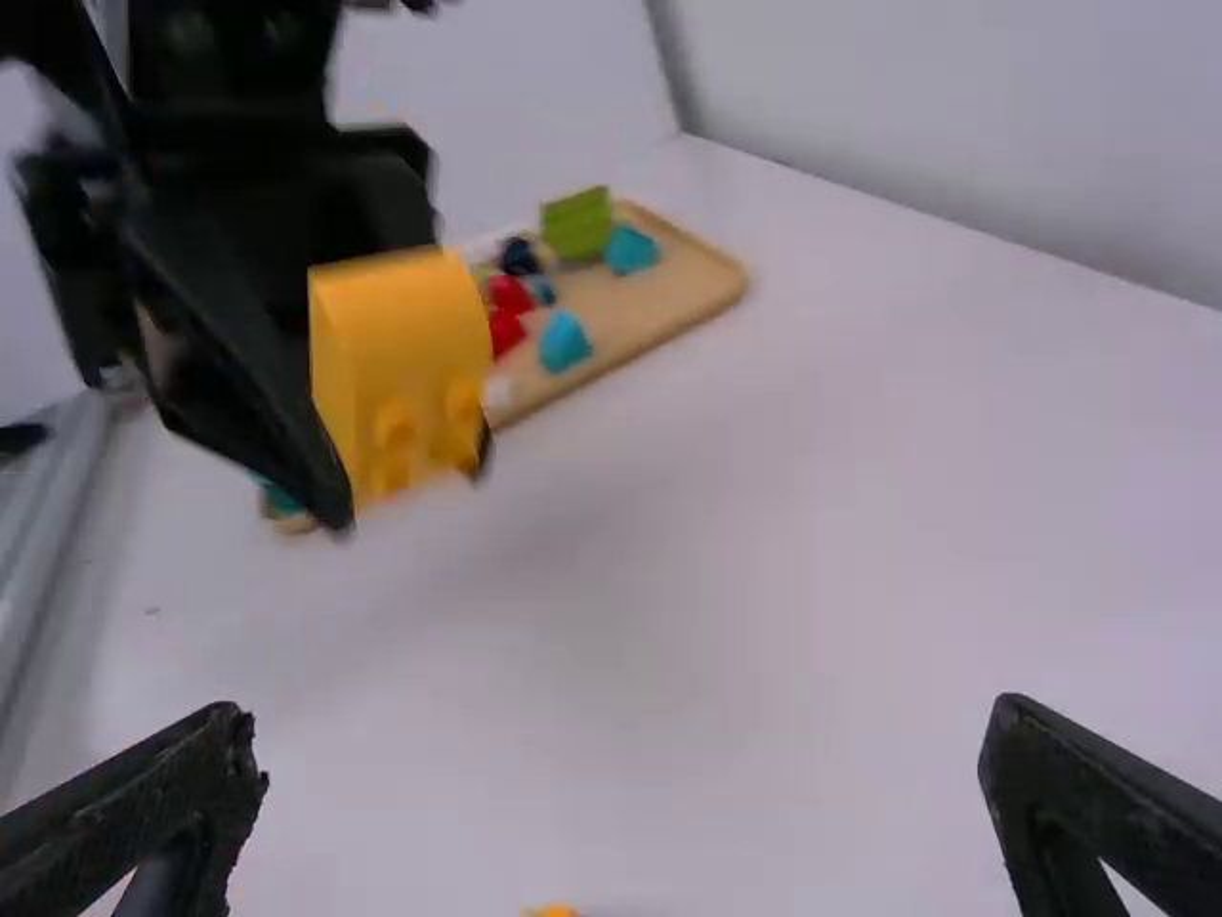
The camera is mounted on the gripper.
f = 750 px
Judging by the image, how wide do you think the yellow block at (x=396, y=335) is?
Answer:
approx. 3.7 centimeters
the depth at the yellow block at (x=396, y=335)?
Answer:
approx. 14.3 centimeters
